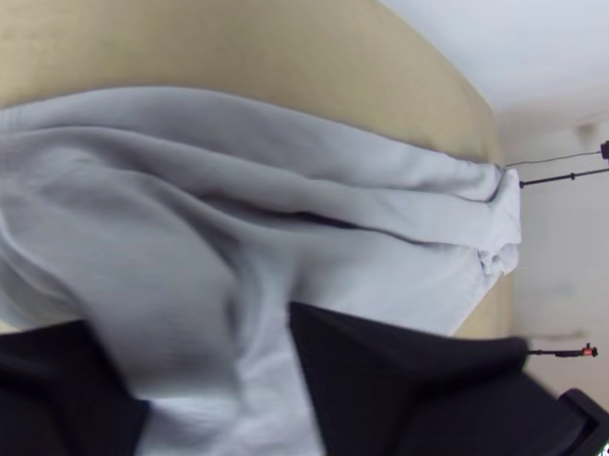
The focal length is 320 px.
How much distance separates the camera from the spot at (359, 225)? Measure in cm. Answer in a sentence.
The camera is separated from the spot at (359, 225) by 18.4 centimeters.

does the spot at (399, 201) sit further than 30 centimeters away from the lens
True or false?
False.

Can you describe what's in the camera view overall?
A crumpled piece of light grey fabric lies on a tan surface with a curved-looking edge. Two dark, blurry gripper fingers come in from the bottom of the frame. At the right, past the surface, there's a pale background with a couple of thin dark rod-like things, one with a red part.

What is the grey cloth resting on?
The grey cloth is on the tan surface.

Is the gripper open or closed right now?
Open, with a gap between the fingers

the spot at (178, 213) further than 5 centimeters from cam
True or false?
True.

